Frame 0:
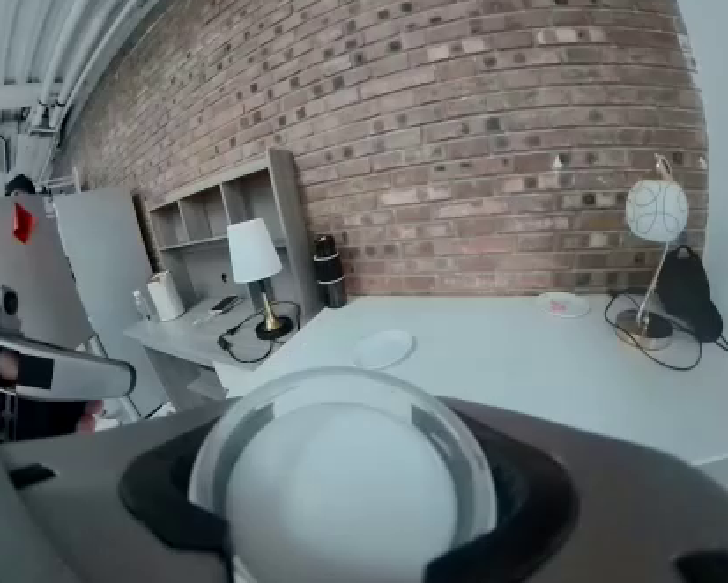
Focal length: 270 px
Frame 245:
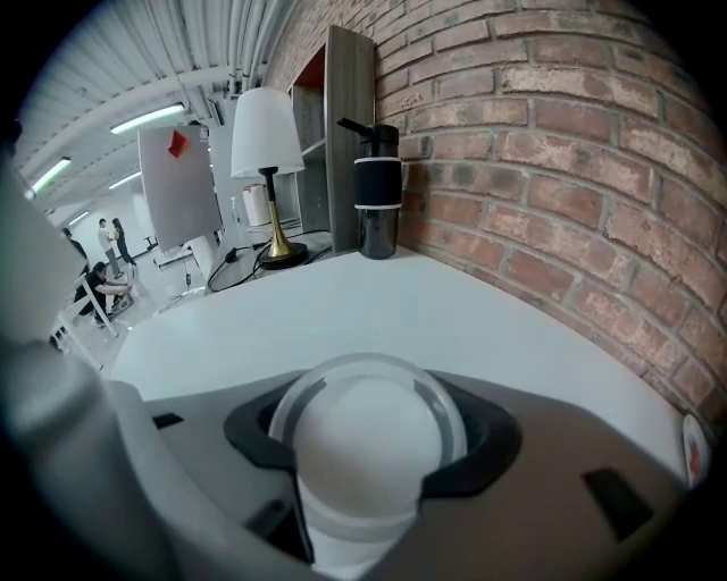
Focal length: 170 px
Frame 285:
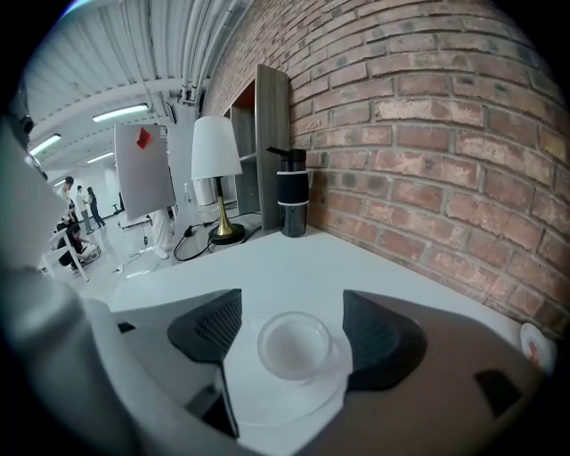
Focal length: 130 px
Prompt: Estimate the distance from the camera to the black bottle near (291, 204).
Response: 36.1 centimeters.

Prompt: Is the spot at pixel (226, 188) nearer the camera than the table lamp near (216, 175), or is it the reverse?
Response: The table lamp near (216, 175).

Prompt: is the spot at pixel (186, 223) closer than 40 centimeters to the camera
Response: No.

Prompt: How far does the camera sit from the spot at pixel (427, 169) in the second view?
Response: 29.3 centimeters.

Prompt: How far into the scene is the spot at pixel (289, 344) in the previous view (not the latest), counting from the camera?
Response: 16.8 centimeters.

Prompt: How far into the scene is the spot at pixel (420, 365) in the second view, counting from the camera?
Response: 14.7 centimeters.

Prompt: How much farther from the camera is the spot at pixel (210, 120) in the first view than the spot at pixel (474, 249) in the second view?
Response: 66.3 centimeters.

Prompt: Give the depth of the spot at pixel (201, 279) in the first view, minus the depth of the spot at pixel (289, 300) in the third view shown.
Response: 112.9 centimeters.

